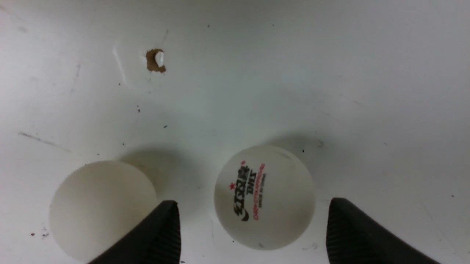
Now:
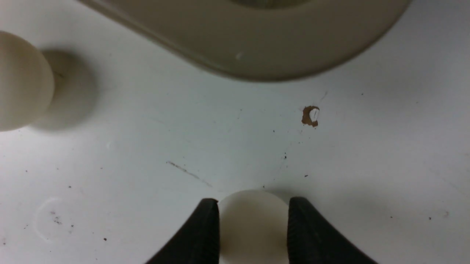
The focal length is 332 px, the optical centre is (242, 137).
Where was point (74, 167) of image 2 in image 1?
out of view
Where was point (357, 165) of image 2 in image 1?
[217, 107]
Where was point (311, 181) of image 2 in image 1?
[173, 131]
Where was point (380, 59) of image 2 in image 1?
out of view
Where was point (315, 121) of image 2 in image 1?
[163, 66]
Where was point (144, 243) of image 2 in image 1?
[24, 212]
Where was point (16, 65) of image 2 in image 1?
out of view
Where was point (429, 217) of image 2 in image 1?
[304, 150]
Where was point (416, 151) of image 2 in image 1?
[281, 82]
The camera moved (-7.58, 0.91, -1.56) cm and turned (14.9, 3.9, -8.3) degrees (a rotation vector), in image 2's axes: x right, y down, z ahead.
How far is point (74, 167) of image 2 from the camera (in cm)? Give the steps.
Same point in image 1: out of view, so can't triangulate
Depth by eye ~ 15.3 cm
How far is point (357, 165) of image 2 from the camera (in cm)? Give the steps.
Same point in image 1: (217, 107)
Lens distortion: small
Corrected for the turn = (217, 107) rotated by (-14.9, -3.9, 8.3) degrees = (192, 189)
Parallax in x = 192 - 357 = -165 px
Pixels from centre = 192 - 242 = -50 px
Depth = (focal length * move right - pixels from centre * move ahead) / parallax = (332 * (-7.58) - (-50) * (-1.56)) / (-165) = (-2516.56 - 78) / (-165) = -2594.56 / (-165) = 15.7 cm
